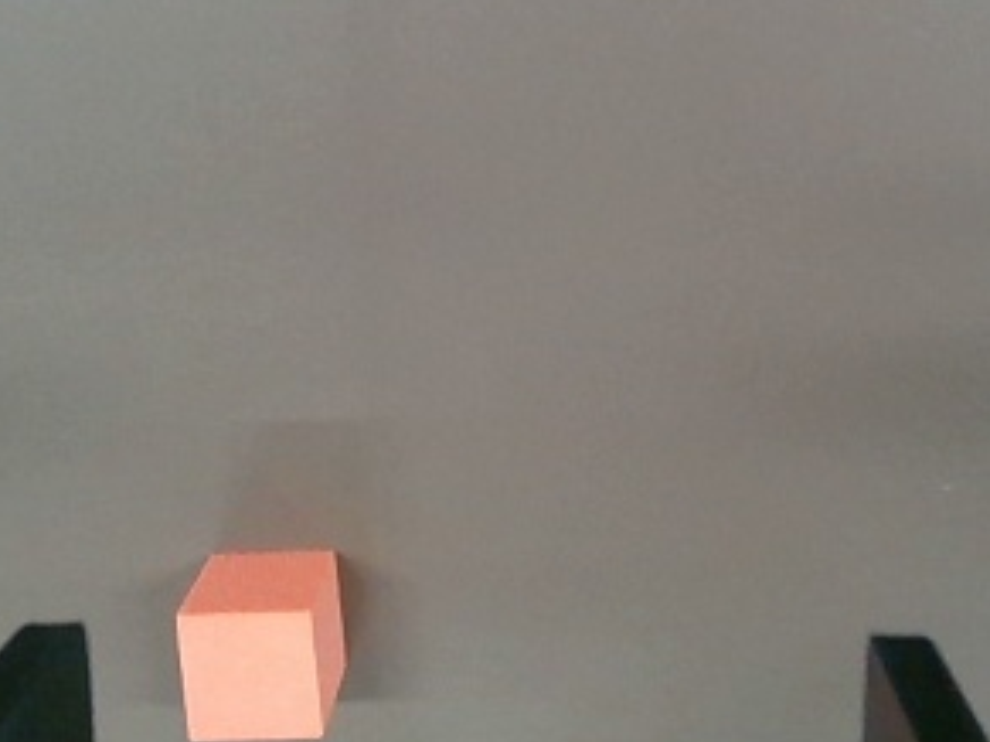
With the wrist camera held in place, toward which side should the orange block located at (x=263, y=648) be moved to centre it horizontally in the image? Answer: right
Is the width of the orange block located at (x=263, y=648) small enough for fingers that open to 1.6in? Answer: no
